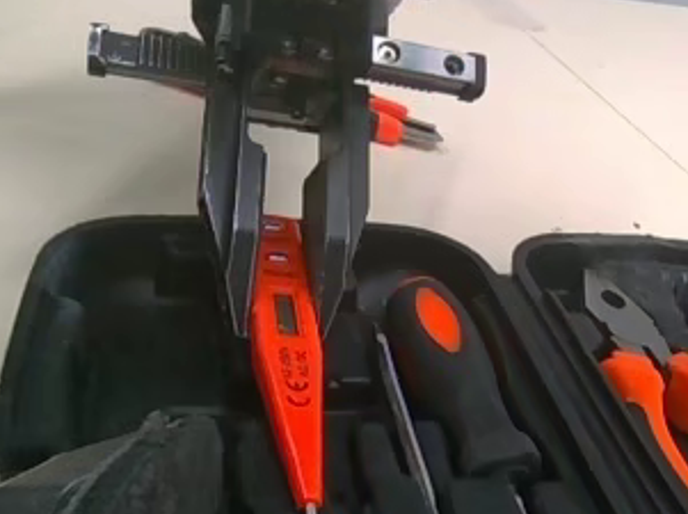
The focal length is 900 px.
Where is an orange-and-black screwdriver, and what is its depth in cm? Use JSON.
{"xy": [284, 341], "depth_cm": 23.7}
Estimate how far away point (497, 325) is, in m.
0.290
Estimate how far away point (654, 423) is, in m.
0.266
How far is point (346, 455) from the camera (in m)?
0.236
